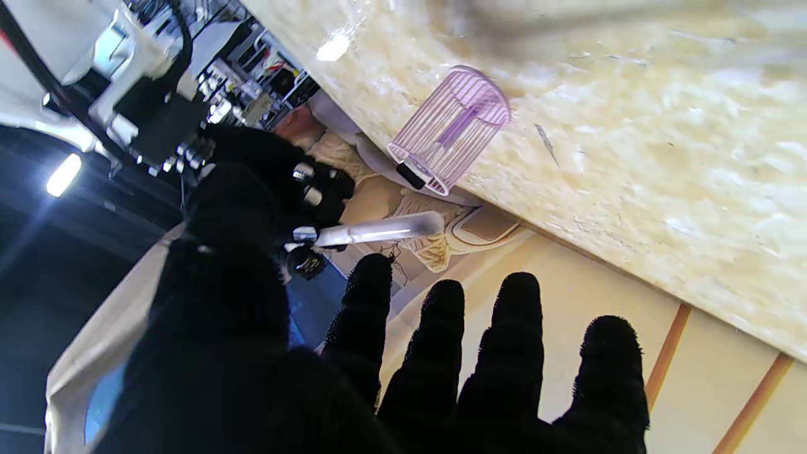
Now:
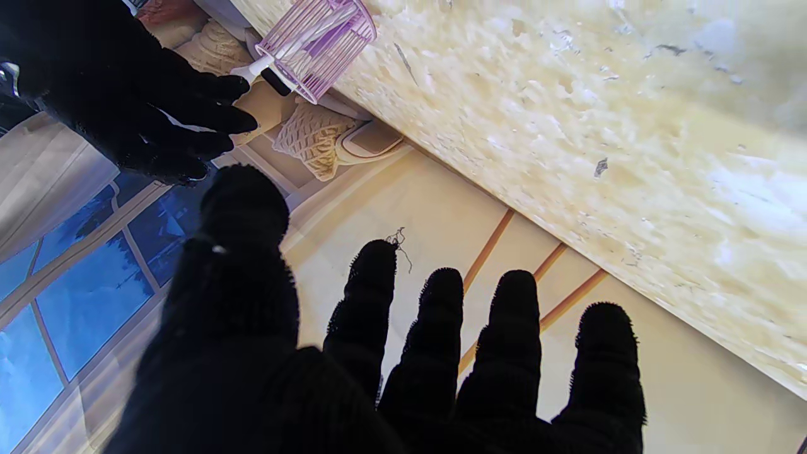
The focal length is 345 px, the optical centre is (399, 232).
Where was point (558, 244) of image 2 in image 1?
[777, 357]
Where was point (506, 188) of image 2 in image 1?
[684, 279]
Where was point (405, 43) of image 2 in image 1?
[551, 122]
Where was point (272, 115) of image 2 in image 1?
[379, 207]
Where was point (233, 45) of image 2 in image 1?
[345, 149]
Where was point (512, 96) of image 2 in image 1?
[734, 166]
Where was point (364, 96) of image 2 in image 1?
[477, 182]
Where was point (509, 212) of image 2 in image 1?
[683, 309]
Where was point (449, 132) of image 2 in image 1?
[597, 214]
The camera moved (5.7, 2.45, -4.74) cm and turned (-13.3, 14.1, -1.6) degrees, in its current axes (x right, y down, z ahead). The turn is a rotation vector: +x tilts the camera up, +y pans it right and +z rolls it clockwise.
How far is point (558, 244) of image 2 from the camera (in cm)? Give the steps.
Same point in image 1: (777, 357)
Lens distortion: too large to triangulate
Depth by eye ≈ 49.6 cm
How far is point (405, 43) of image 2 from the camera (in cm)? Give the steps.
Same point in image 1: (551, 122)
Lens distortion: small
Without the rotation = (551, 122) rotated by (13.3, -14.1, 1.6) degrees = (472, 41)
Parallax in x = 472 - 405 = 67 px
Pixels from centre = 472 - 399 = 73 px
Depth = (focal length · move right - pixels from centre · move ahead) / parallax = (345 · 5.7 - 73 · (-4.74)) / 67 = (1966.5 - (-346.02)) / 67 = 2312.52 / 67 = 34.5 cm
